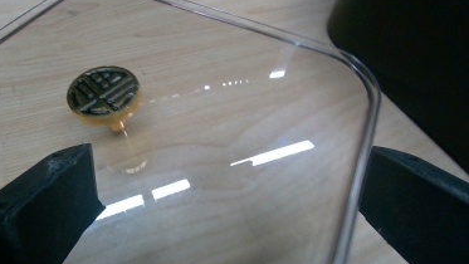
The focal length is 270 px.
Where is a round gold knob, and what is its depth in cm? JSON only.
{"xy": [103, 92], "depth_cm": 12.4}
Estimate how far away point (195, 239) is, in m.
0.12
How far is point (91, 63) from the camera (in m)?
0.18
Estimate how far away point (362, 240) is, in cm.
12.2
